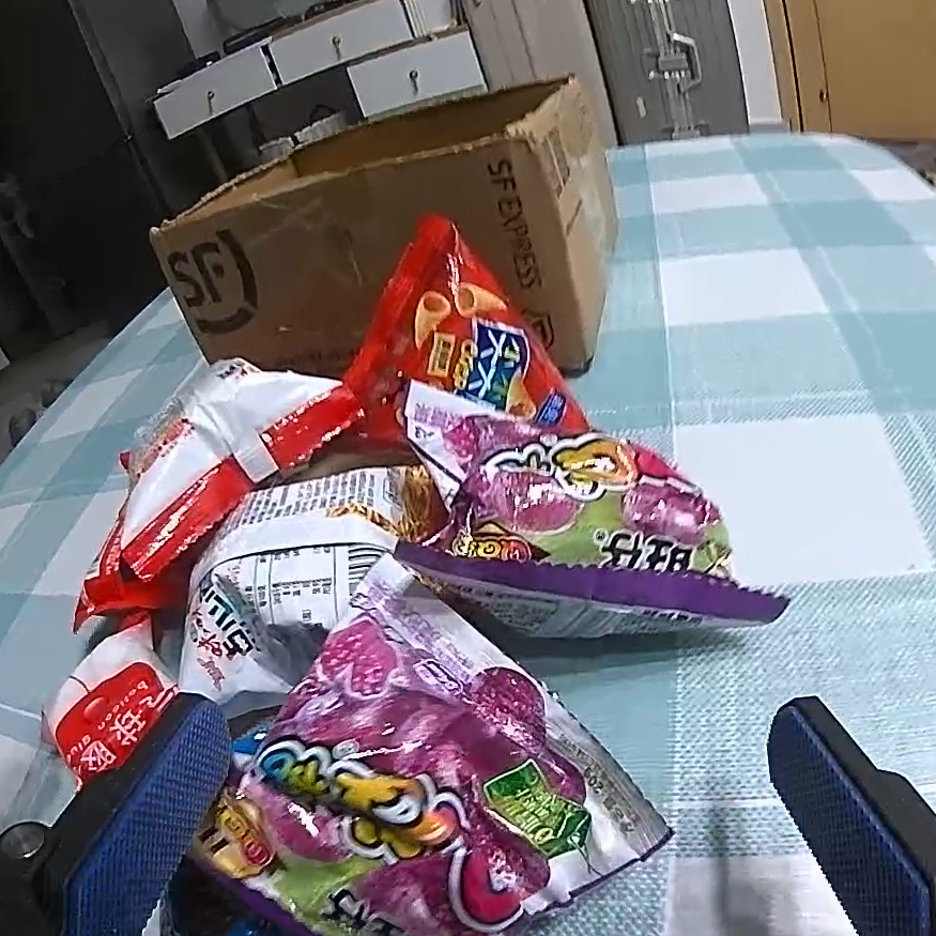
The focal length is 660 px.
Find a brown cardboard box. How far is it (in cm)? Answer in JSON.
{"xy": [280, 265], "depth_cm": 28.5}
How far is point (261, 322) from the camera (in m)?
0.31
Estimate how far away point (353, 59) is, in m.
1.57
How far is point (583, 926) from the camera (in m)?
0.13
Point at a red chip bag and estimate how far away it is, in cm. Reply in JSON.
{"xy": [446, 328], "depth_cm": 22.5}
